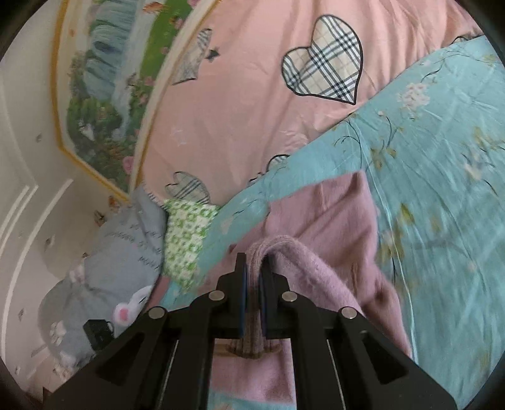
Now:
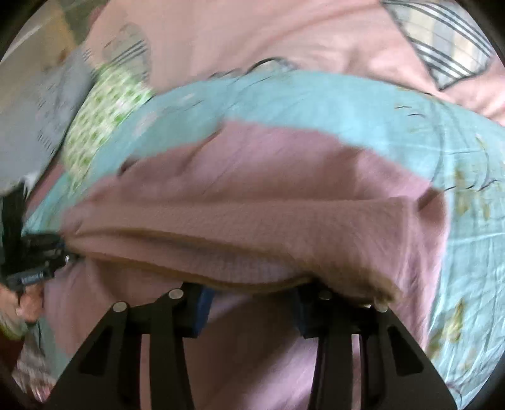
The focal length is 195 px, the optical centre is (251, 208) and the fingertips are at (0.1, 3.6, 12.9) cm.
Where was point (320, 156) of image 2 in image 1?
[310, 197]
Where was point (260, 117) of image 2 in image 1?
[283, 194]
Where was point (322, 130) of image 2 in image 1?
[308, 183]
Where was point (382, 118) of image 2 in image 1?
[330, 156]
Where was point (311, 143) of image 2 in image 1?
[305, 193]
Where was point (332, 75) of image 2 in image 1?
[303, 149]
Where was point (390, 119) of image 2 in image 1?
[333, 153]
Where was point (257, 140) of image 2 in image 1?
[286, 205]
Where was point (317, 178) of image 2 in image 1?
[313, 208]
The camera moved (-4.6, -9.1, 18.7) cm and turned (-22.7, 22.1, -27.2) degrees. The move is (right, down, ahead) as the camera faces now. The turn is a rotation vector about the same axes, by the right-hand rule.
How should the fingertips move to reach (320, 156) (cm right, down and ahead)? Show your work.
In image 1: (310, 197)
Lens distortion: small
Corrected for the turn = (310, 197) rotated by (22.7, -22.1, 27.2) degrees = (254, 130)
Parallax in x = 254 - 320 = -66 px
Pixels from centre = 254 - 251 = 3 px
Depth = (focal length · move right - pixels from centre · move ahead) / parallax = (195 · (-4.6) - 3 · 18.7) / (-66) = (-897 - 56.1) / (-66) = -953.1 / (-66) = 14.4 cm
Right of the camera ≈ 5.4 cm
Down from the camera ≈ -4.1 cm
From the fingertips = (right, down, depth) - fingertips = (5.4, -4.1, 14.4) - (0.1, 3.6, 12.9) = (5.3, -7.7, 1.5) cm
Between the fingers? no
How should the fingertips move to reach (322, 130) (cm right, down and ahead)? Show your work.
In image 1: (308, 183)
Lens distortion: significant, but it mostly cancels in the depth
Corrected for the turn = (308, 183) rotated by (22.7, -22.1, 27.2) degrees = (260, 116)
Parallax in x = 260 - 322 = -62 px
Pixels from centre = 260 - 251 = 9 px
Depth = (focal length · move right - pixels from centre · move ahead) / parallax = (195 · (-4.6) - 9 · 18.7) / (-62) = (-897 - 168.3) / (-62) = -1065.3 / (-62) = 17.2 cm
Right of the camera ≈ 6.9 cm
Down from the camera ≈ -7.6 cm
From the fingertips = (right, down, depth) - fingertips = (6.9, -7.6, 17.2) - (0.1, 3.6, 12.9) = (6.8, -11.2, 4.3) cm
Between the fingers? no
